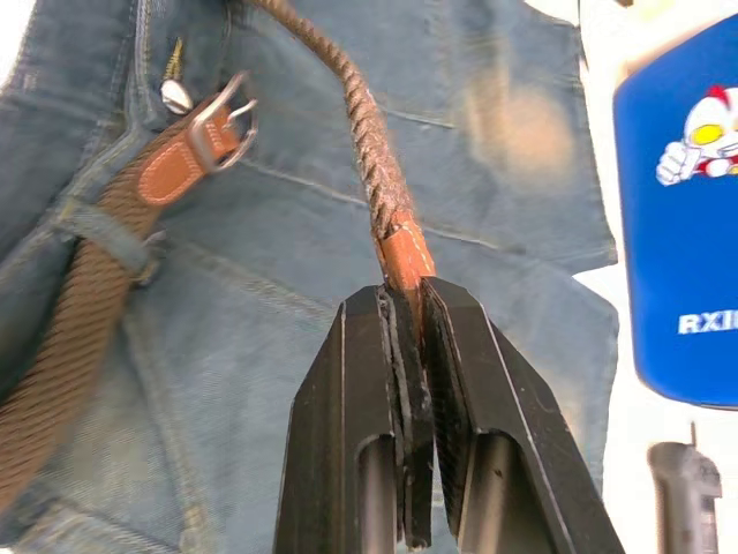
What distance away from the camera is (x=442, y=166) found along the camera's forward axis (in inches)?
13.69

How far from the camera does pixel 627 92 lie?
515 mm

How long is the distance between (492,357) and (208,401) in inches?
7.21

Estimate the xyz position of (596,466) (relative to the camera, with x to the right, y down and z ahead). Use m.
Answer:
(0.198, 0.167, 0.389)

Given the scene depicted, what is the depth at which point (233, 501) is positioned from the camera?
0.698 feet

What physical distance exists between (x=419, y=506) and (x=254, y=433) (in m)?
0.17

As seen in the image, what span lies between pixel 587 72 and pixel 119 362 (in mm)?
555

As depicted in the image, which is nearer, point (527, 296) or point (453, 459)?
point (453, 459)

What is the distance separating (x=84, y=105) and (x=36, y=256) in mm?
80

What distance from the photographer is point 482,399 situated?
0.201ft

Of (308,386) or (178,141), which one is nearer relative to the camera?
(308,386)

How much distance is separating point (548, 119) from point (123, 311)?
41.8 centimetres

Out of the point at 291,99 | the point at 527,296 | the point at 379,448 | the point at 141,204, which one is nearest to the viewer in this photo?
the point at 379,448

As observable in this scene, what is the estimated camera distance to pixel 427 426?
0.07 metres

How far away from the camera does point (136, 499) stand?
19.3 cm

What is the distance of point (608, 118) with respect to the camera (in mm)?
529

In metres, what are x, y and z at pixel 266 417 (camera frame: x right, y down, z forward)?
(-0.052, 0.073, 0.231)

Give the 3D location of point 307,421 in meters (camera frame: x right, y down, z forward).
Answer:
(-0.008, 0.020, 0.061)

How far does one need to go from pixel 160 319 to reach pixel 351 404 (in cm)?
17.9

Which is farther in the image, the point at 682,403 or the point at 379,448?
the point at 682,403

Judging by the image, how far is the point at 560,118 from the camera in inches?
18.25

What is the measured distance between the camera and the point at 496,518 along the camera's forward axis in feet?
0.21

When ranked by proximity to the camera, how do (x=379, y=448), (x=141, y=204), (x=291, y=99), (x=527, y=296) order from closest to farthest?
1. (x=379, y=448)
2. (x=141, y=204)
3. (x=291, y=99)
4. (x=527, y=296)
